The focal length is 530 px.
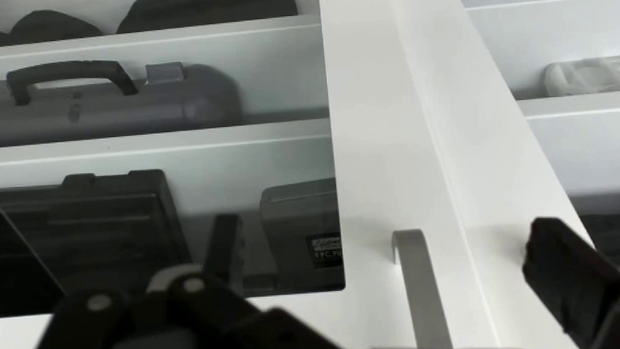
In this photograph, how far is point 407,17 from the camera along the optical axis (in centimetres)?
49.6

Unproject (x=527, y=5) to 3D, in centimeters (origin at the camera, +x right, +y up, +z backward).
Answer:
(25.3, 19.8, -64.0)

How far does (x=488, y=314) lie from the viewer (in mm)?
258

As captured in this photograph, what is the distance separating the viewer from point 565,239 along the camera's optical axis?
145mm

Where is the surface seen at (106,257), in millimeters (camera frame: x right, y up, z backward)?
(-187, -77, -484)

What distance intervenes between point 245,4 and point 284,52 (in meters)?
0.204

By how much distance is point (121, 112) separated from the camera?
0.593 meters

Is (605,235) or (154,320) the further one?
(605,235)

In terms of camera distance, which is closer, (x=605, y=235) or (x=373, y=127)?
(x=373, y=127)

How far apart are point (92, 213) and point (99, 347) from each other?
1.301 feet

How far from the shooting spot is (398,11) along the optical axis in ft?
1.650

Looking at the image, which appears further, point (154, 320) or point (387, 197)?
point (387, 197)

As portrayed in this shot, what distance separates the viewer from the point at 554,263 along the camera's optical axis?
0.148 meters

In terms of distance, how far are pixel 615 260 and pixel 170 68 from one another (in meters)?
0.498

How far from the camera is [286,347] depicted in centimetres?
8.9

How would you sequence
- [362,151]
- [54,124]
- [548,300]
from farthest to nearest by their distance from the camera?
[54,124]
[362,151]
[548,300]

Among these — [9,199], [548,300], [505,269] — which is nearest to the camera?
[548,300]

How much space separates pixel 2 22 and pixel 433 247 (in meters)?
0.849

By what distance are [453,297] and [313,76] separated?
17.62 inches

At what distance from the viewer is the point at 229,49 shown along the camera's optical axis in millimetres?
638

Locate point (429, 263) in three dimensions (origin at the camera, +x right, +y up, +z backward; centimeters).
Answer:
(5.4, -4.1, -24.6)

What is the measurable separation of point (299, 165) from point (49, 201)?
22.4 cm

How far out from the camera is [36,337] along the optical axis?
0.868 ft
